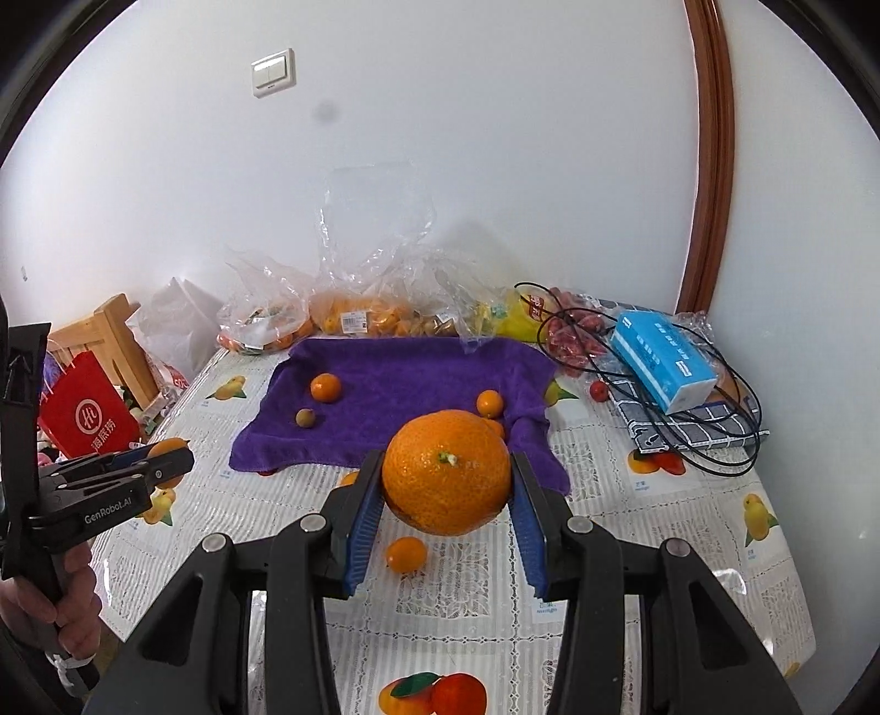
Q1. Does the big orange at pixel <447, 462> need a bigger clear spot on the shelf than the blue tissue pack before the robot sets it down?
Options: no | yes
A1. no

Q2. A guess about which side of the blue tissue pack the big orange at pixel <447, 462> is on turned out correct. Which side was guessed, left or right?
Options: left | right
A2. left

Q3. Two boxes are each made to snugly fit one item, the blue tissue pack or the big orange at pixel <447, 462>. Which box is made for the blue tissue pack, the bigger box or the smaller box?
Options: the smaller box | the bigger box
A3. the bigger box

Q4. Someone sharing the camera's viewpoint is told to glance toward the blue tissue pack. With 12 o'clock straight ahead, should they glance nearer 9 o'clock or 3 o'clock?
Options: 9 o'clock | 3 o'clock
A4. 3 o'clock

